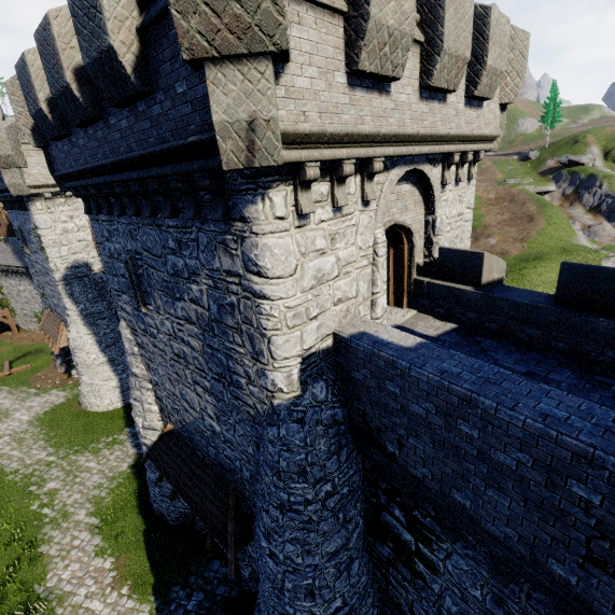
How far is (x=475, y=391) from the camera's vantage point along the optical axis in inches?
205

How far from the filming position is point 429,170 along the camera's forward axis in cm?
924

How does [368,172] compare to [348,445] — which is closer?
[368,172]

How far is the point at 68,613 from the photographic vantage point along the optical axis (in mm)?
12185

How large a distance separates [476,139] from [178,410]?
12978 mm

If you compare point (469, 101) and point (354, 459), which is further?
point (469, 101)

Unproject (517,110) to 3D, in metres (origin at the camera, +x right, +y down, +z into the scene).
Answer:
(47.40, -44.48, 77.96)

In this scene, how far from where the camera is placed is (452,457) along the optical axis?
5844 mm

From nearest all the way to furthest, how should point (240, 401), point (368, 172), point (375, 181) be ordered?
point (368, 172) → point (375, 181) → point (240, 401)

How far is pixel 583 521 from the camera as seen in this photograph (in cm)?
438

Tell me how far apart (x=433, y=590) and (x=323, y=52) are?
11346 mm

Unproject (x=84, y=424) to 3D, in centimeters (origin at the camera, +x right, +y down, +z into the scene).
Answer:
(-1425, 751, 2195)

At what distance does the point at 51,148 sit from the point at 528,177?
60.3m

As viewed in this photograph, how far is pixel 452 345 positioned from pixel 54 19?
35.4 ft

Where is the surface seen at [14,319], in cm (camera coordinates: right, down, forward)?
(-3248, 134, 3802)

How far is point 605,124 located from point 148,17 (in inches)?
3806

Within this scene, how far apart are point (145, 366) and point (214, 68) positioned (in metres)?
11.3

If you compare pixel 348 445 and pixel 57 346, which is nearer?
pixel 348 445

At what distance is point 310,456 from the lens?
23.7ft

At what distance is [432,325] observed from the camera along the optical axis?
31.6ft

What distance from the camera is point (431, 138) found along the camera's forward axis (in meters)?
8.22

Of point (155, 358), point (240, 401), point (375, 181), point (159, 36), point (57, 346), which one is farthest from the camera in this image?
point (57, 346)

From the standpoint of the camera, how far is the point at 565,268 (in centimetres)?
744
